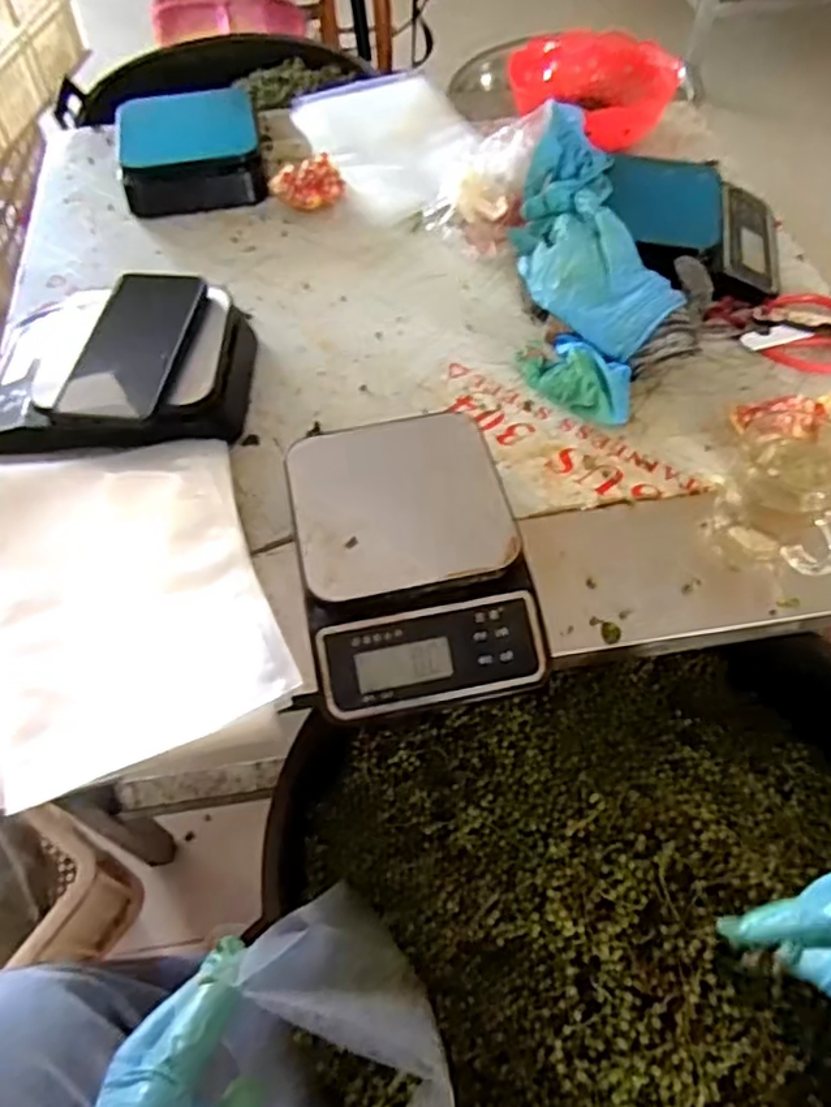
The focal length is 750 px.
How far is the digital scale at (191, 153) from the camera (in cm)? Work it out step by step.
Opposite edges: (117, 162), (260, 142)
True size ≈ 15.9 cm
Size in pixels = √((260 − 117)² + (162 − 142)²) = 144 px
Distance from the camera = focal length × true size ÷ size in pixels = 750 × 15.9 ÷ 144 = 82.8 cm
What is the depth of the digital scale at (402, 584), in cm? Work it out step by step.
Opposite edges: (388, 421), (439, 706)
True size ≈ 20.1 cm
Size in pixels = √((439 − 388)² + (706 − 421)²) = 290 px
Distance from the camera = focal length × true size ÷ size in pixels = 750 × 20.1 ÷ 290 = 52.0 cm
